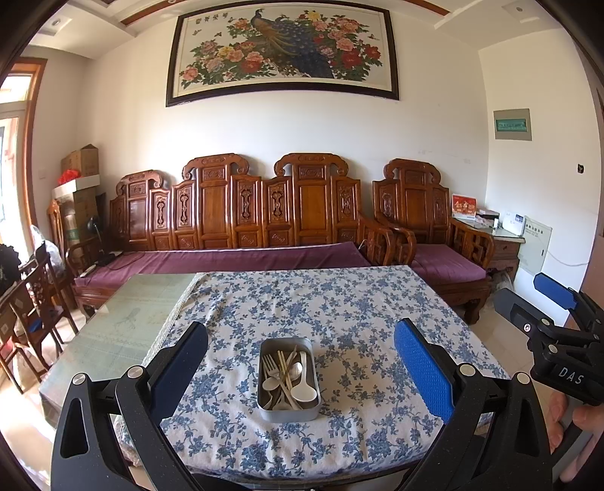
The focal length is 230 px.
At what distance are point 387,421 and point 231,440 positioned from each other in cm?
31.1

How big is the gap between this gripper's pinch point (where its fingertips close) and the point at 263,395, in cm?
39.1

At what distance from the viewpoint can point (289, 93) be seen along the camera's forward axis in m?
1.385

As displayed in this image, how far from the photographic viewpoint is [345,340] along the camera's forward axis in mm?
609

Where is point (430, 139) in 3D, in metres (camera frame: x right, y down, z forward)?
(1.055, -0.968, 1.517)

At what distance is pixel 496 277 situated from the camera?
138.9 centimetres

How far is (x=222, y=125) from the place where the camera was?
1442 millimetres

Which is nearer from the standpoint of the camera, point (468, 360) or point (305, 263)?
point (468, 360)

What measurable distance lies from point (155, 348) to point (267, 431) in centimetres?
40.8

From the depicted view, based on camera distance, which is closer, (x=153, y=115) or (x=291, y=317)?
(x=291, y=317)

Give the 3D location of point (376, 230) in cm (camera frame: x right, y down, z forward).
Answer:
(42.1, -14.9, 125.7)

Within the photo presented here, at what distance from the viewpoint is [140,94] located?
123.1cm

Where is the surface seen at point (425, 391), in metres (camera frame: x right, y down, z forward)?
(0.050, 0.054, 0.073)

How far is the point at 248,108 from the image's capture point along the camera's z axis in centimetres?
140.8

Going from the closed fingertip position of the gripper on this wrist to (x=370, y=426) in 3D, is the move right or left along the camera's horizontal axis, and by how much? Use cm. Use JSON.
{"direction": "right", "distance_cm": 13.7}

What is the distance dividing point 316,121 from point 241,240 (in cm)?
102.1

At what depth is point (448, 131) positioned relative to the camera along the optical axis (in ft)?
4.872

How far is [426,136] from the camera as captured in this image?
4.961 ft

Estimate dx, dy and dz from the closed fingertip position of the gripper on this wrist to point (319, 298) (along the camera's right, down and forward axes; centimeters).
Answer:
(6.3, 11.0, 68.0)

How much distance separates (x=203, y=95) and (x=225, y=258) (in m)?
1.255

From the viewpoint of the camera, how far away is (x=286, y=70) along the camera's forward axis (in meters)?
1.291

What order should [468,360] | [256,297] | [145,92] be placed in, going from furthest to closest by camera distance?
[145,92]
[256,297]
[468,360]

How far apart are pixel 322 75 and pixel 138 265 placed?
1.882 metres

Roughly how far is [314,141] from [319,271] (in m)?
1.034

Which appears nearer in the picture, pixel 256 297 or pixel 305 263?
pixel 256 297

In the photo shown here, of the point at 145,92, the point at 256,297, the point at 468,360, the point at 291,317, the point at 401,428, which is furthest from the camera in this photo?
the point at 145,92

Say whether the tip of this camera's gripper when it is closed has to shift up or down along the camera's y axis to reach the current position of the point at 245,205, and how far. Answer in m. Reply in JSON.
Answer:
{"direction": "up", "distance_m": 0.397}
